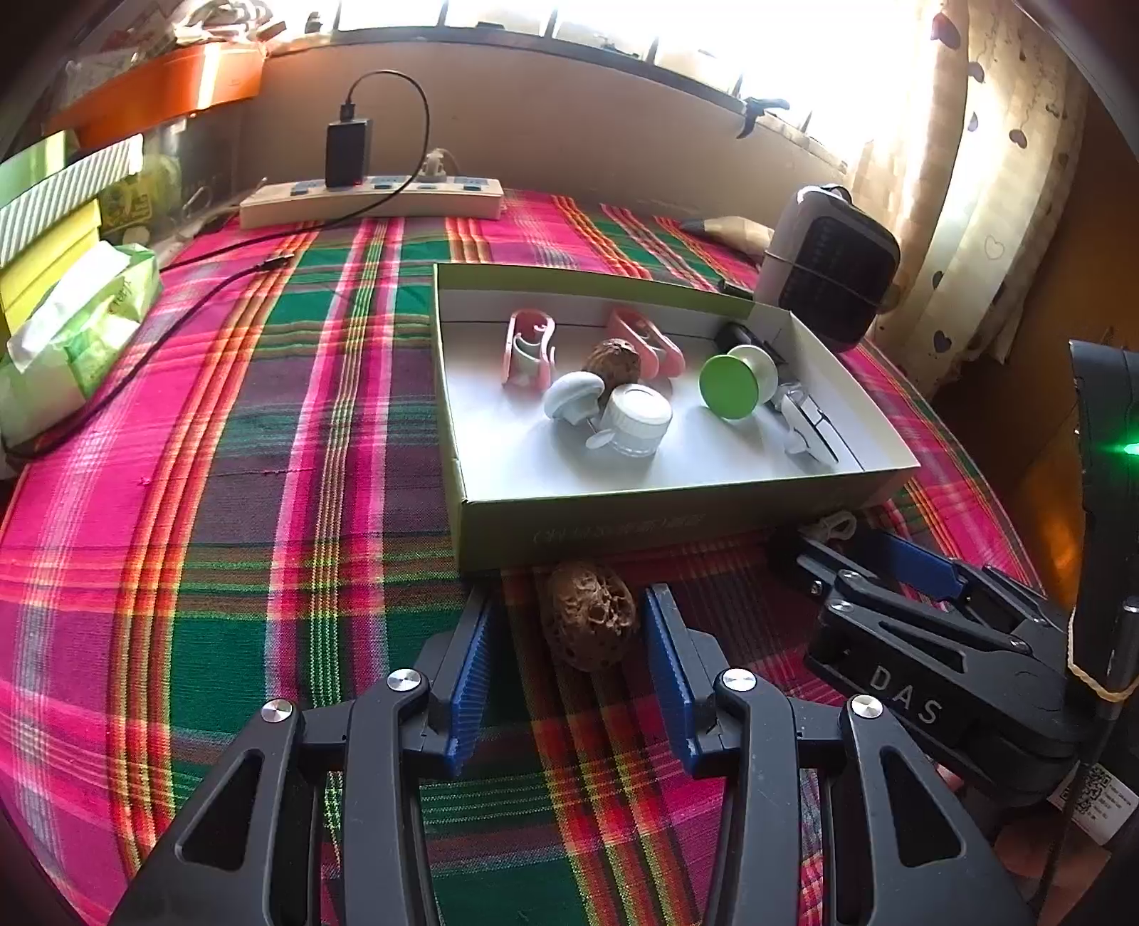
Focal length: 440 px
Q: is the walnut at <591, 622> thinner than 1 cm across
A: No
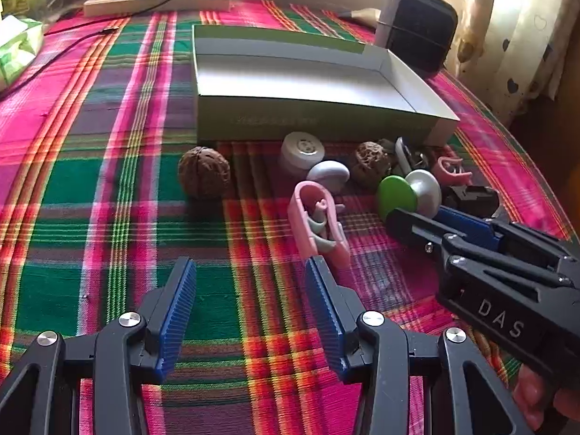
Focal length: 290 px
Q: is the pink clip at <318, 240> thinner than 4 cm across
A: Yes
